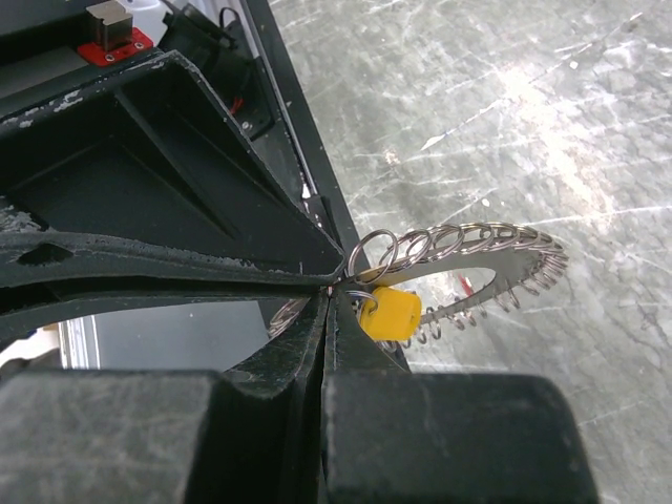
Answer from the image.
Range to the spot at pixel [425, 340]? About 393 millimeters.
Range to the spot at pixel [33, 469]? About 30 millimeters.
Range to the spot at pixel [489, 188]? About 389 millimeters.
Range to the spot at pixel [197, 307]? About 565 millimeters.
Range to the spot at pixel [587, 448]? About 320 millimeters.
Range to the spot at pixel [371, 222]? About 449 millimeters.
